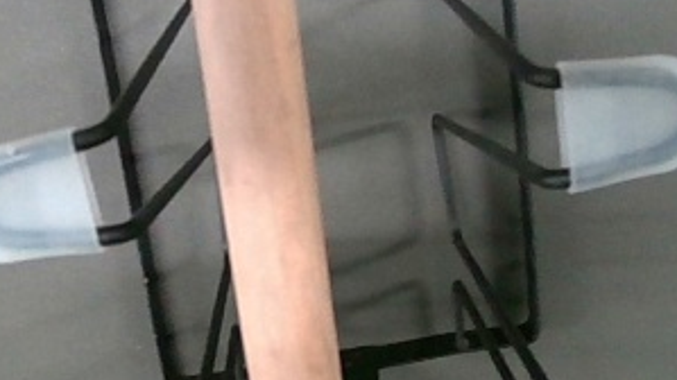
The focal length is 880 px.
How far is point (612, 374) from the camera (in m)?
0.311
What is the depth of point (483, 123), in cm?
29.1
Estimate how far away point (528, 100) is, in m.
0.289
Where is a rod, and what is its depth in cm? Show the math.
Location: (259, 116)
Edge pixels: (214, 144), (310, 130)
Size in pixels = √((310 - 214)² + (144 - 130)²) = 97 px
Actual size ≈ 1.3 cm
Distance = focal length × actual size / size in pixels = 880 × 1.3 / 97 = 11.8 cm
